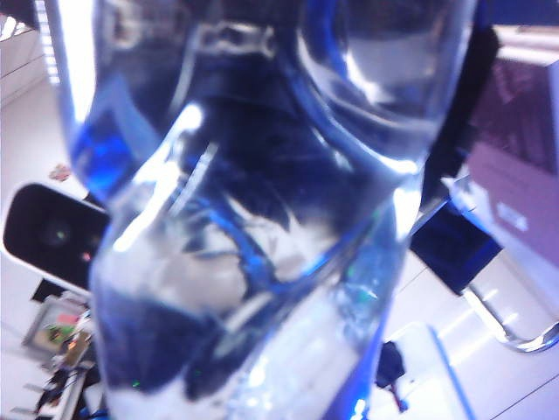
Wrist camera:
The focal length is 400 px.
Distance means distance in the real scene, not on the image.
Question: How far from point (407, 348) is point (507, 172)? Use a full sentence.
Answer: Measured in 3D, the distance from point (507, 172) to point (407, 348) is 13.5 inches.

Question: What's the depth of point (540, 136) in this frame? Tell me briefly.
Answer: Point (540, 136) lies at roughly 12.5 inches from the camera.

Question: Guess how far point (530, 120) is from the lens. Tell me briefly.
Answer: Looking through the camera, point (530, 120) is about 12.5 inches away.

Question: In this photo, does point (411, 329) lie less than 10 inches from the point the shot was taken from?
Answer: no

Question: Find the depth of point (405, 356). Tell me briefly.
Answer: The distance from the camera to point (405, 356) is 24.0 inches.

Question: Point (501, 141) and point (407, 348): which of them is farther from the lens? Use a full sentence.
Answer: Of point (501, 141) and point (407, 348), the one with the larger depth is point (407, 348).

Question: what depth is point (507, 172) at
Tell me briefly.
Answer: Point (507, 172) has a depth from the camera of 15.1 inches.

